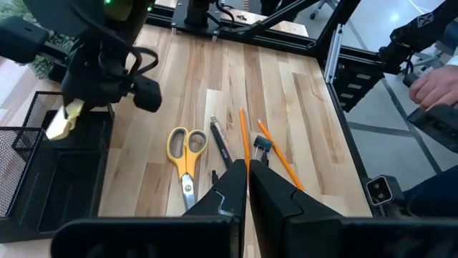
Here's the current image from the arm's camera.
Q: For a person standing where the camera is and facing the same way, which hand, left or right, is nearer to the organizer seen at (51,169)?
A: Left.
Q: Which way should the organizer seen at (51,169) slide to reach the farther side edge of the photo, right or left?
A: Right.
